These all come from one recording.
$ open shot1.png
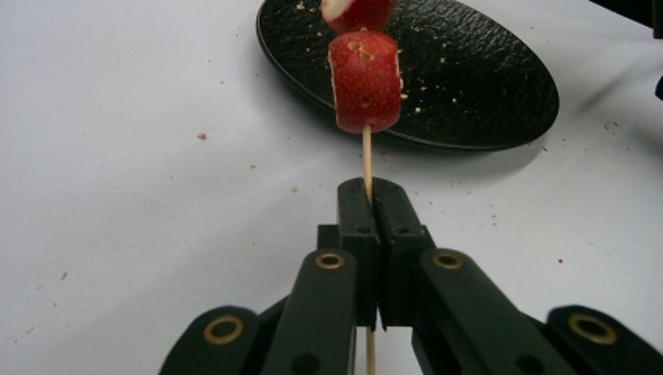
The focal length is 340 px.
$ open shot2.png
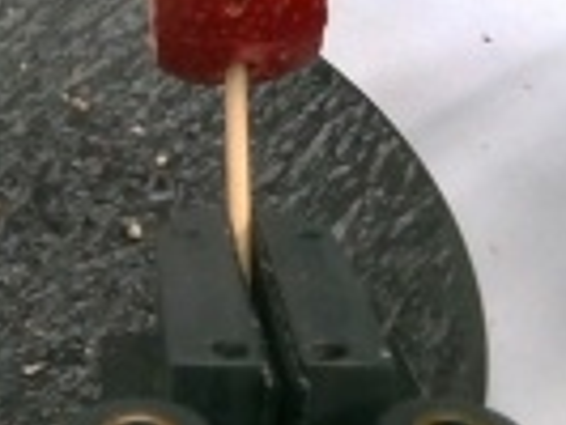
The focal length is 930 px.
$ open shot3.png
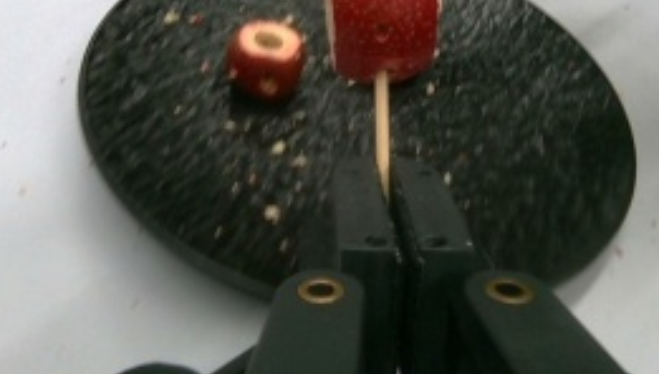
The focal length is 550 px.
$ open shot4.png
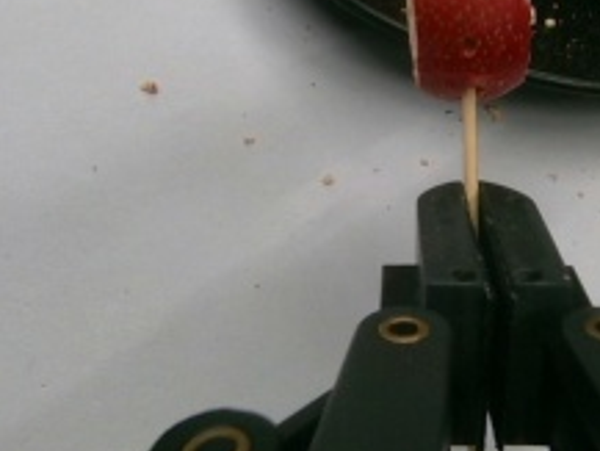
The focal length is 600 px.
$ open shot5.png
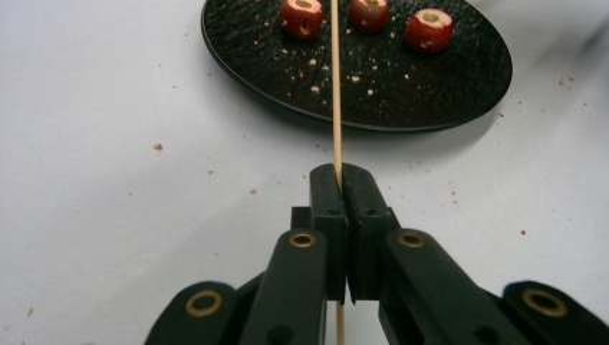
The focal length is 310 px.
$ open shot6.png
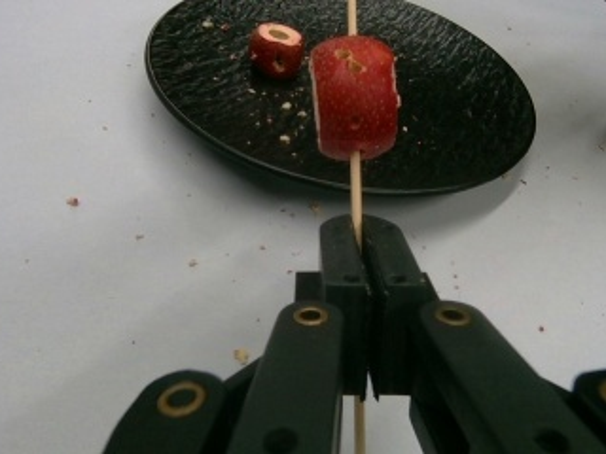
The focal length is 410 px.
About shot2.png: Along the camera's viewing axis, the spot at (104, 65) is 24.3 cm out.
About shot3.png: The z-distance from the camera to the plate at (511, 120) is 22.2 cm.
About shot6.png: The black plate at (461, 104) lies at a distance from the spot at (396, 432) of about 18.0 cm.
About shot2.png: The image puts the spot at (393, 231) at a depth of 22.3 cm.
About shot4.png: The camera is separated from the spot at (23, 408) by 12.4 cm.
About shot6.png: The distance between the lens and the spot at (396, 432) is 12.3 cm.
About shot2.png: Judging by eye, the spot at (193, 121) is 24.0 cm from the camera.
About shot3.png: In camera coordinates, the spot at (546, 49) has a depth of 24.4 cm.
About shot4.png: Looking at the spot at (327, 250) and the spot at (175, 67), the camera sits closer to the spot at (327, 250).
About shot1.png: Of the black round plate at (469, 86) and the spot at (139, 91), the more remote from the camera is the black round plate at (469, 86).
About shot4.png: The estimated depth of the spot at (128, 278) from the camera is 13.9 cm.
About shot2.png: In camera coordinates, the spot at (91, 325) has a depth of 18.7 cm.
